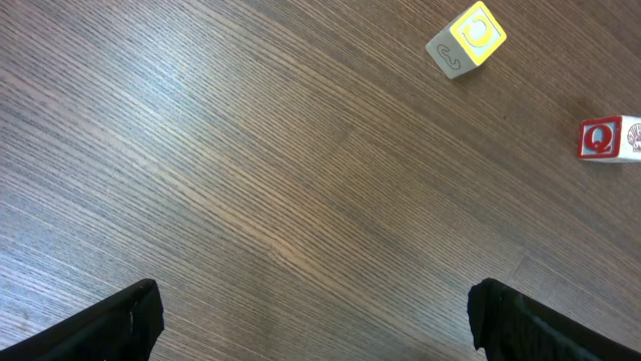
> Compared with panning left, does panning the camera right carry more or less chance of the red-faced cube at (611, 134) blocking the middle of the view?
more
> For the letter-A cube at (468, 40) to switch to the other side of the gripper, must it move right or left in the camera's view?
left
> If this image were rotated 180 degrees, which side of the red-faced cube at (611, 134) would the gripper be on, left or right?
right
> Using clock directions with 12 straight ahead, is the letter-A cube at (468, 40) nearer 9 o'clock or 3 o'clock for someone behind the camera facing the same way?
3 o'clock
